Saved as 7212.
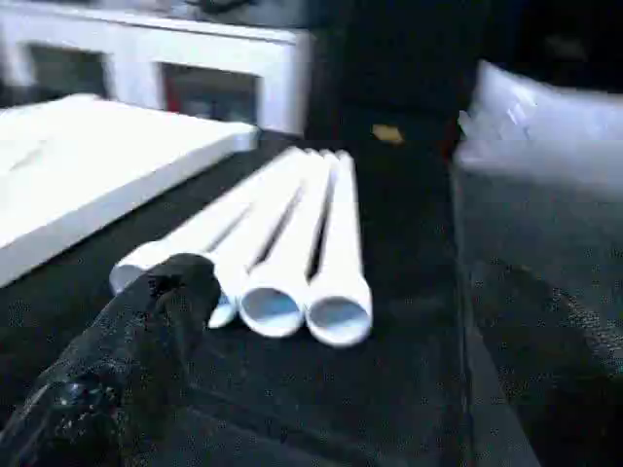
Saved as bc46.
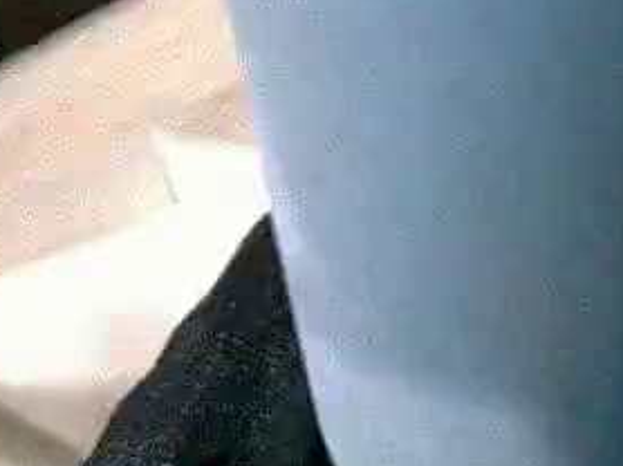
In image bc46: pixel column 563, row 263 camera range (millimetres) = 49
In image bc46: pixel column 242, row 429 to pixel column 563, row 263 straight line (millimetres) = 37
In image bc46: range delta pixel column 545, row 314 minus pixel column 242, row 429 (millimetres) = -25
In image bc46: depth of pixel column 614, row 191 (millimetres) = 45
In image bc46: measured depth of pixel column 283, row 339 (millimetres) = 85
